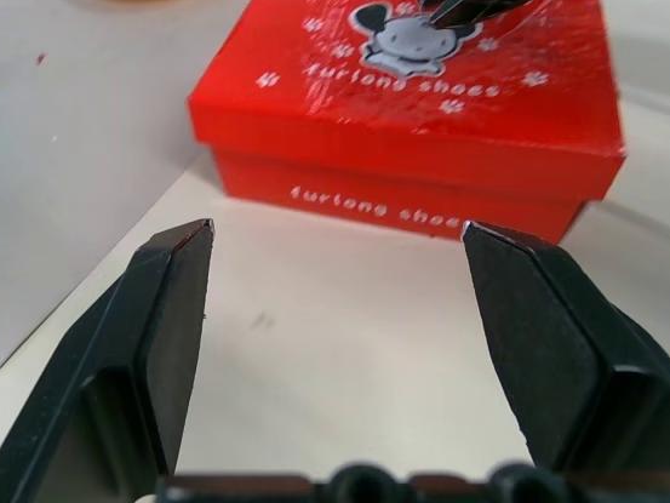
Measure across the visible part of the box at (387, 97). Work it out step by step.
Physical span: about 19.4 cm
Endpoints: (202, 77), (618, 123)
Span in pixels = sqrt((618 - 202)^2 + (123 - 77)^2) = 419 px
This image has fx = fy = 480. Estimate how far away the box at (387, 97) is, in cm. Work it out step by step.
Depth = focal length * physical span / span in pixels = 480 * 19.4 / 419 = 22.2 cm
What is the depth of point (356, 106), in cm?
22.3
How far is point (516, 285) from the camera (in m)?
0.080
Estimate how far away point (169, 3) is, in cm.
45.8
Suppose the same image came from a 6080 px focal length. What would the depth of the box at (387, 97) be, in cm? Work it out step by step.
Depth = focal length * physical span / span in pixels = 6080 * 19.4 / 419 = 281.5 cm
